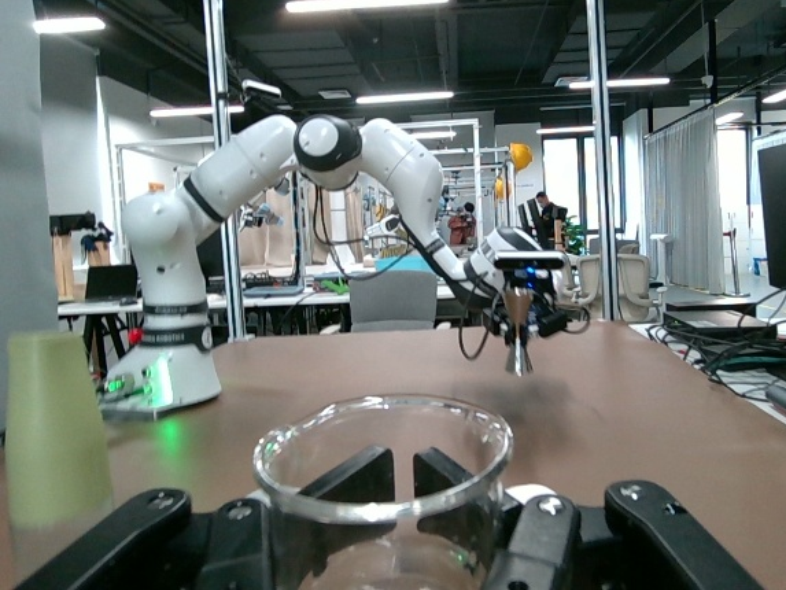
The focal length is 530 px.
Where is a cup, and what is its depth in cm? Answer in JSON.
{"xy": [382, 486], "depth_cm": 13.4}
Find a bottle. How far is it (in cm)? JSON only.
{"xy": [59, 487], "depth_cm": 43.1}
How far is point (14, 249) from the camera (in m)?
1.57
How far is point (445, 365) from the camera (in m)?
1.20
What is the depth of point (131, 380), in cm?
94.8
